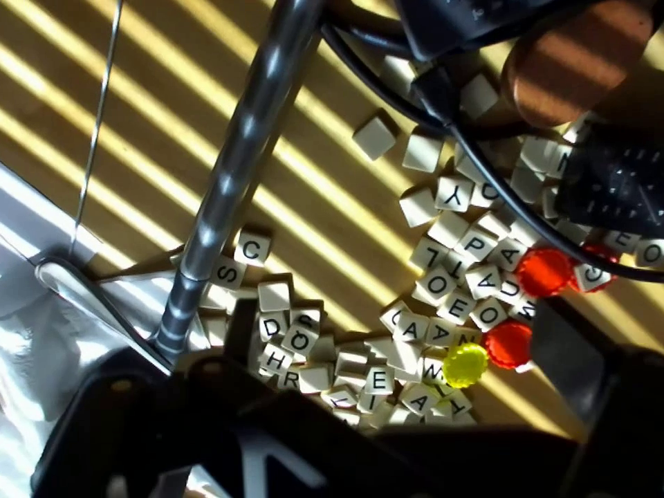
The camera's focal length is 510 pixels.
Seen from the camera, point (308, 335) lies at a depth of 31.5 centimetres.
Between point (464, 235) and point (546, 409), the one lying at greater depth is point (546, 409).
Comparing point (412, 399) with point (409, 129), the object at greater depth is point (412, 399).
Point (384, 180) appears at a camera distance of 29.4 centimetres.
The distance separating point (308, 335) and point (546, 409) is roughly 17.7 centimetres.
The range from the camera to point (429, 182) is 29.6 centimetres.
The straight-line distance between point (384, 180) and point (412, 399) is 14.5 centimetres.
